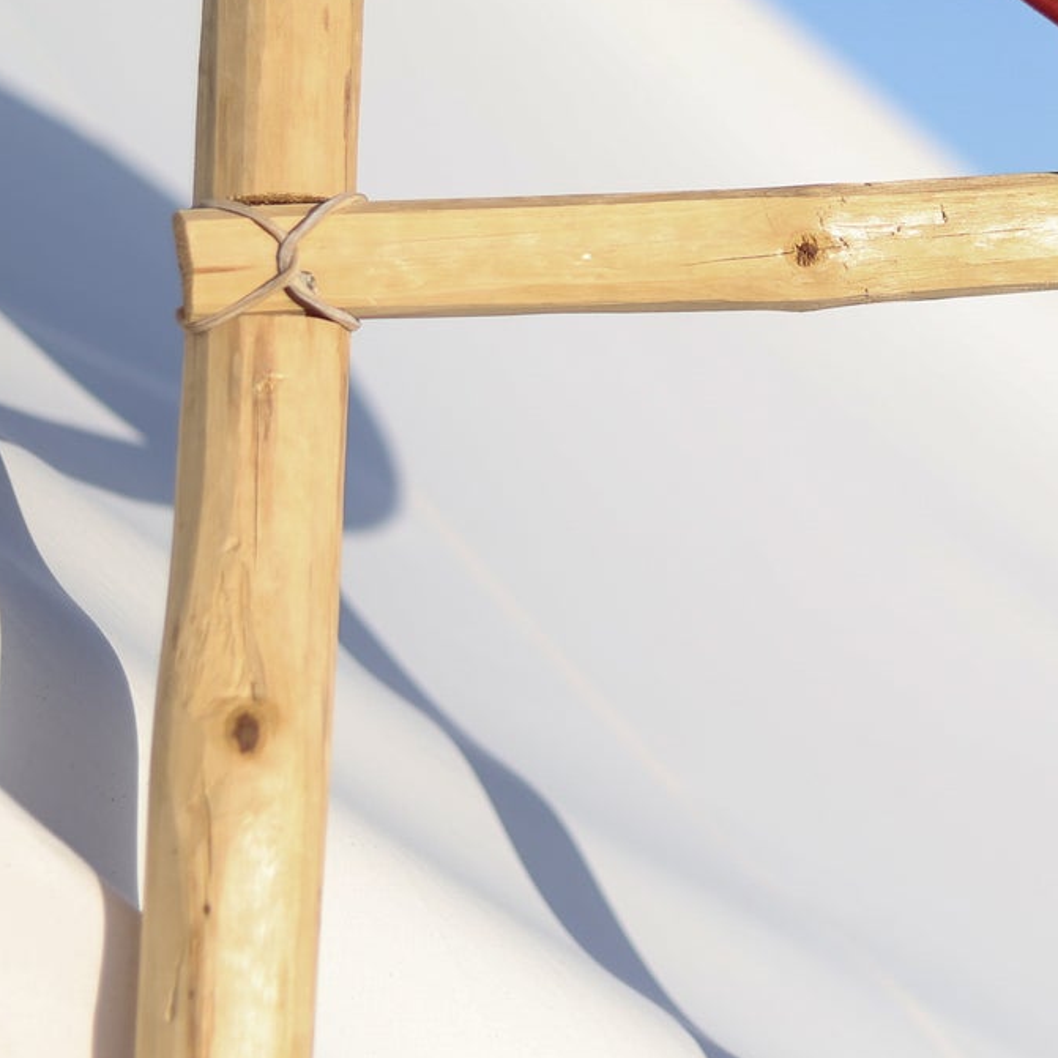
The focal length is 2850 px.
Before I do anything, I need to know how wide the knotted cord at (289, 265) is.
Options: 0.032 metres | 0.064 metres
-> 0.064 metres
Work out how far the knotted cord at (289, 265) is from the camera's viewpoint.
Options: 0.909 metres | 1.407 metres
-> 0.909 metres
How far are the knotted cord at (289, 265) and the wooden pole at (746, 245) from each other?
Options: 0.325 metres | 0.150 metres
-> 0.150 metres
